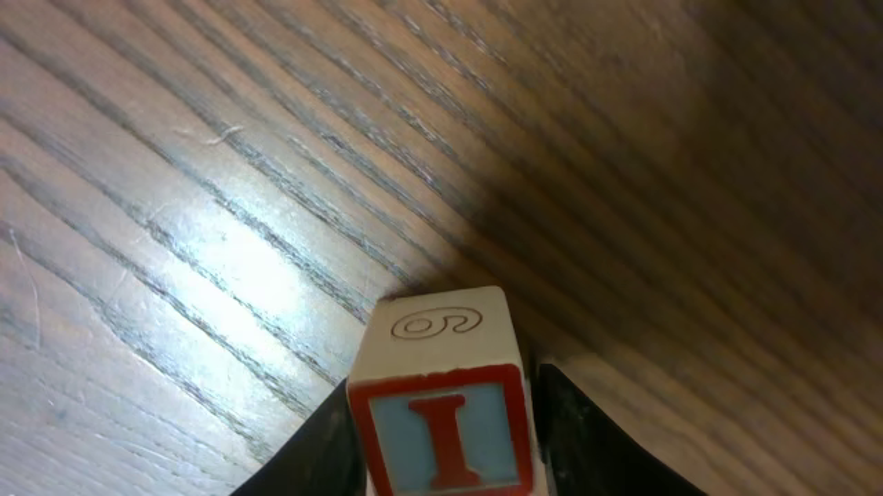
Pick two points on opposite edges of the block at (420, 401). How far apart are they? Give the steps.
True span ≈ 2.9 cm
Endpoints: (352, 411), (525, 388)
Apparent span = √((525 - 352)² + (411 - 388)²) = 175 px
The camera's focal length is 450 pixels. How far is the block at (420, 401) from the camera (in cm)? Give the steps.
Distance from the camera = focal length · true span / apparent span = 450 · 2.9 / 175 = 7.5 cm
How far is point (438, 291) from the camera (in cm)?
10.1
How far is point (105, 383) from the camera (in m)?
0.112
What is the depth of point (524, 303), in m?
0.101
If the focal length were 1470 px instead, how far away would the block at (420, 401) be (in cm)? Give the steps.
Distance from the camera = focal length · true span / apparent span = 1470 · 2.9 / 175 = 24.4 cm
